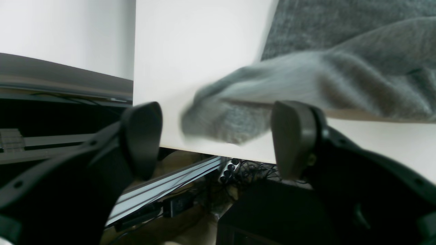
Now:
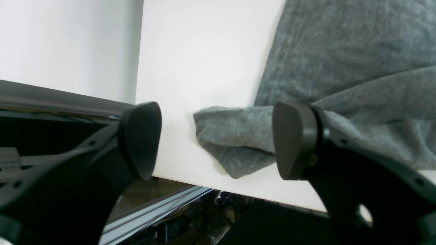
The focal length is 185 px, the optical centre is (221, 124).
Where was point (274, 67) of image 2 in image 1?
[283, 20]
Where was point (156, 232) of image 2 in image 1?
[161, 207]
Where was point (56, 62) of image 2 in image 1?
[49, 32]
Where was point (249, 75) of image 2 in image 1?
[255, 32]
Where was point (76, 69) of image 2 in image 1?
[72, 41]
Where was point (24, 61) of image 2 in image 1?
[16, 31]
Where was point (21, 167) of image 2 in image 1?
[24, 148]
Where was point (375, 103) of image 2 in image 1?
[395, 50]
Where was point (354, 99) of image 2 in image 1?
[372, 47]
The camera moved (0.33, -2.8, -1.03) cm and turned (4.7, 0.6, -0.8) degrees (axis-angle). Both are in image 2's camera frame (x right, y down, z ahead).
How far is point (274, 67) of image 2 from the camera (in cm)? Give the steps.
In image 1: (283, 20)
Lens distortion: small
Without the rotation = (283, 20) rotated by (-4.7, -0.6, 0.8) degrees = (280, 40)
Parallax in y = 40 - 67 = -27 px
Pixels from centre = 40 - 124 = -84 px
Depth = (focal length * move down - pixels from centre * move ahead) / parallax = (185 * (-2.8) - (-84) * (-1.03)) / (-27) = (-518 - 86.52) / (-27) = -604.52 / (-27) = 22.4 cm
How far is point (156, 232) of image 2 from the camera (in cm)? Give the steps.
In image 1: (161, 207)
Lens distortion: small
Without the rotation = (161, 207) rotated by (-4.7, -0.6, 0.8) degrees = (155, 225)
Parallax in y = 225 - 232 = -7 px, too small to triangulate
Estimated depth: about 58.2 cm
